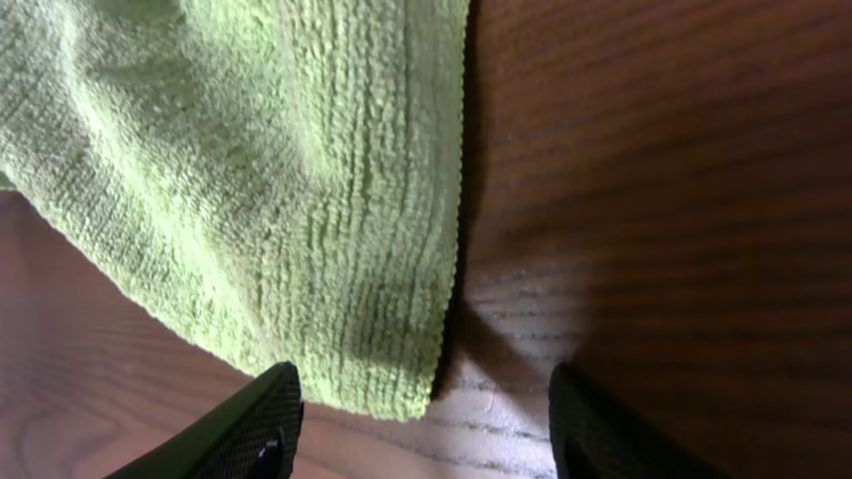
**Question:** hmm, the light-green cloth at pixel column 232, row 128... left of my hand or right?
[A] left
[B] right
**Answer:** A

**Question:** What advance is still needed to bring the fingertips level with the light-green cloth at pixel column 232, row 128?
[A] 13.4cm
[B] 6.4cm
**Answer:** B

